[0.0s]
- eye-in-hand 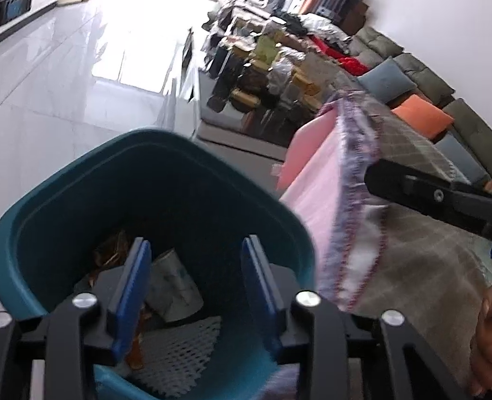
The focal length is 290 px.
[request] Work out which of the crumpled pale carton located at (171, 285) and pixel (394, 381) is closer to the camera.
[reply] pixel (394, 381)
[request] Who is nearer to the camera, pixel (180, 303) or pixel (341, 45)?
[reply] pixel (180, 303)
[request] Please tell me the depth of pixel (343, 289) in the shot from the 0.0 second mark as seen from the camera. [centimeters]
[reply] 14.5 centimeters
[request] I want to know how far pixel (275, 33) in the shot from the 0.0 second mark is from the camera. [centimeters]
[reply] 157.9 centimeters
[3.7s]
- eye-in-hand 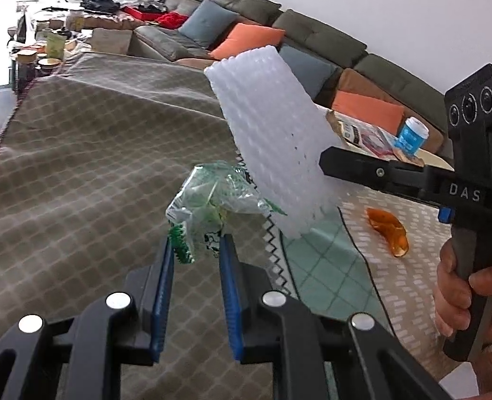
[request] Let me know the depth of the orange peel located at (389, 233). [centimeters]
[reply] 29.0 centimeters
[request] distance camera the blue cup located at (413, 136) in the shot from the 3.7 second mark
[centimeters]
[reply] 53.9 centimeters
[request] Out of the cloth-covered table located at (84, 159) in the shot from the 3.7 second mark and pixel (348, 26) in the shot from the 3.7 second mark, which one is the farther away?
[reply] pixel (348, 26) in the shot from the 3.7 second mark
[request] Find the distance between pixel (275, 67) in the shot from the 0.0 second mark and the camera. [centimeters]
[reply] 106.1 centimeters
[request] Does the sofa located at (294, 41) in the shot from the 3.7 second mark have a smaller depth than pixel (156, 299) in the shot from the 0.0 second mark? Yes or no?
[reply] no
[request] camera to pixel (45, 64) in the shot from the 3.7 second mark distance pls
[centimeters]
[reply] 74.8 centimeters
